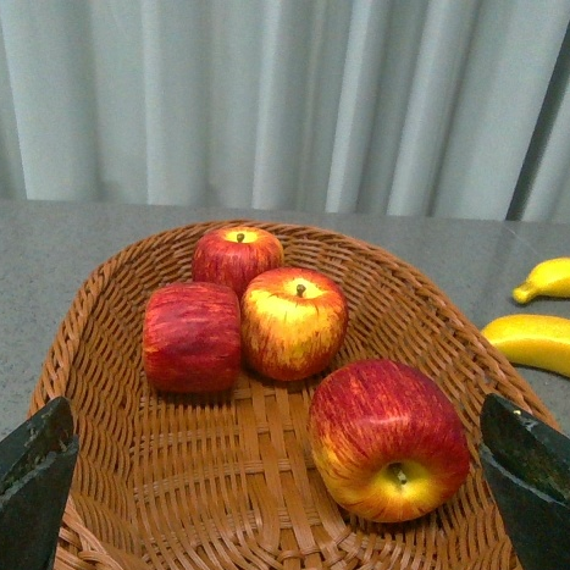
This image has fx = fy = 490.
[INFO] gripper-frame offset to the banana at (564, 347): Right: 23.7 centimetres; down: 13.5 centimetres; forward: 20.7 centimetres.
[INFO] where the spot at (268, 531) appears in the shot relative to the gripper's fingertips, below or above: Below.
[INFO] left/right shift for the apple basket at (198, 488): Left: 2.2 centimetres.
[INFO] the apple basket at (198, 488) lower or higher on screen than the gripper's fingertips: Lower.
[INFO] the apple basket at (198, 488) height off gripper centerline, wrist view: Down: 13.9 centimetres.
